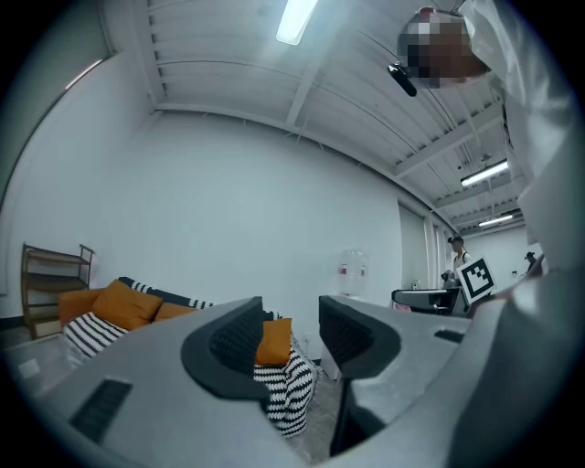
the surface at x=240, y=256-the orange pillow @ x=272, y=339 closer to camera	orange pillow @ x=272, y=339
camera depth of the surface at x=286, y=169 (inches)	59
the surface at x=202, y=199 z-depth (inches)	46
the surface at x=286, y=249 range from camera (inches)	50
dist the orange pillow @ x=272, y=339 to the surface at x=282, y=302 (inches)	16
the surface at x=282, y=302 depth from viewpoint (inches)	46
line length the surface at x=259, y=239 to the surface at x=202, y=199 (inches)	26
